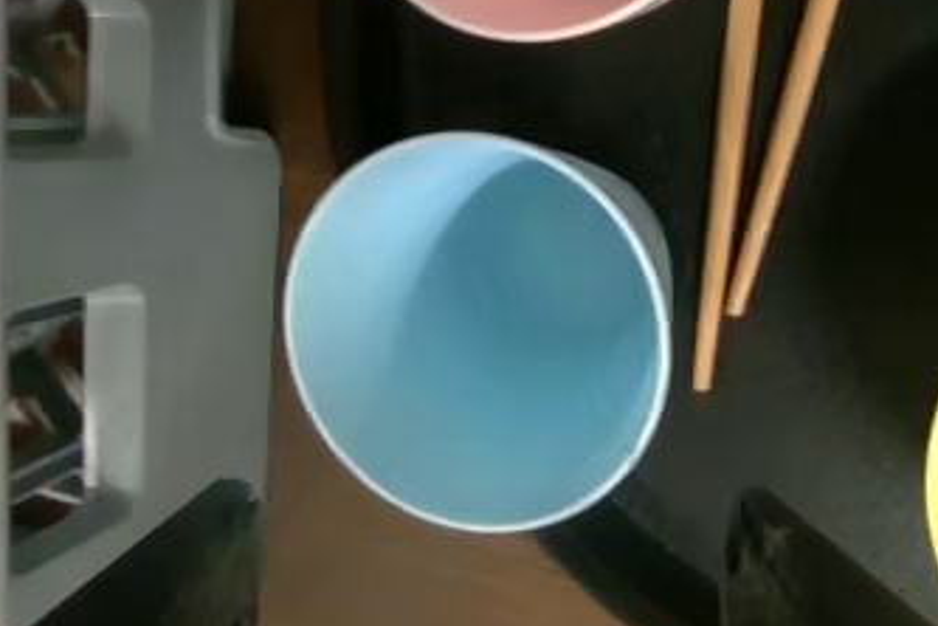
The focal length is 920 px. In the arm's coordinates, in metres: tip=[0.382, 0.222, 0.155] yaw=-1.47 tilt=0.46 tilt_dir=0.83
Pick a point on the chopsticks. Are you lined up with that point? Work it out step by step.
Chopsticks: pixel (821, 18)
Going straight down, the gripper lands at: (674, 277)
Gap right in the image ≈ 0.034 m
Gap up in the image ≈ 0.067 m
Image right, in the arm's axes = (cos(yaw), sin(yaw)) = (cos(-1.47), sin(-1.47)) = (0.101, -0.995)
Image up, in the arm's axes = (-sin(yaw), cos(yaw)) = (0.995, 0.101)
Move = gap right × image right + gap up × image up = 0.034 × (0.101, -0.995) + 0.067 × (0.995, 0.101) = (0.070, -0.027) m
Target = tip + move = (0.382, 0.222) + (0.070, -0.027) = (0.452, 0.195) m
Distance to move = √(0.070² + (-0.027)²) = 0.075 m
Lined up (within 0.02 m)? 0.075 ≥ 0.02, so no
